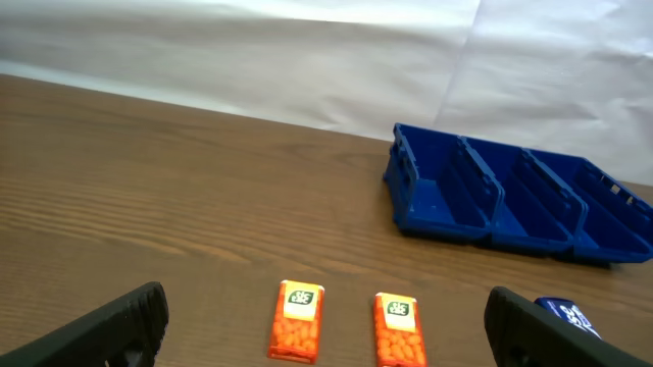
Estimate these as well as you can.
side shift to align with the orange box at pixel (298, 315): 25 mm left.
the orange box at pixel (298, 315) forward separation from the jaw tips along the approach axis: 119 mm.
the orange box at pixel (298, 315) above/below tool axis (wrist cam): 140 mm down.
